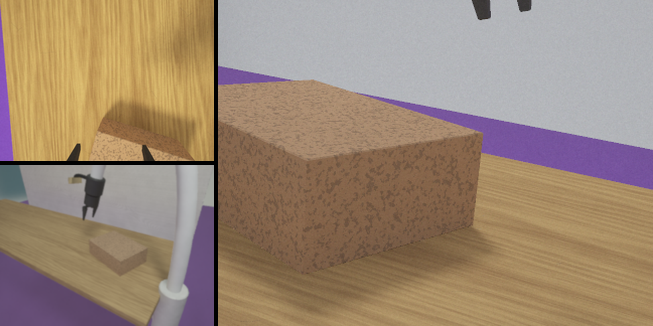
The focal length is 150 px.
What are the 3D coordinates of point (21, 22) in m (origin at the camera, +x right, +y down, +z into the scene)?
(-0.167, -0.113, 0.297)

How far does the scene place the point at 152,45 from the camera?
273 millimetres

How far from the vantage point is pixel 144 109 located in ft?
0.922

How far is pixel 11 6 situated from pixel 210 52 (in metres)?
0.380

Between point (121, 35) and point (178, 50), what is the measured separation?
0.347 feet

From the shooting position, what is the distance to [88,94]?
29.1 cm

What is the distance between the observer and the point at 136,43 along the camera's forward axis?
27.6cm

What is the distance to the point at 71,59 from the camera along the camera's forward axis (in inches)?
11.43

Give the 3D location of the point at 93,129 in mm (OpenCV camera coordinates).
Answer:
(-25, 94, 293)

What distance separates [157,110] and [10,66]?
0.298 m

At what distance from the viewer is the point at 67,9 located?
0.286 m

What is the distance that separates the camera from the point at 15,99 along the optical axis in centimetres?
30.7

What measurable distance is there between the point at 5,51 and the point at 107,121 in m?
0.243

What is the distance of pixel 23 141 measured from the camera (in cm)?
31.0

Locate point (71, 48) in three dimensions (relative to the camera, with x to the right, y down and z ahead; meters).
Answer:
(-0.066, -0.061, 0.289)

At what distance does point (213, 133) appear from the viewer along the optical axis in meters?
0.270
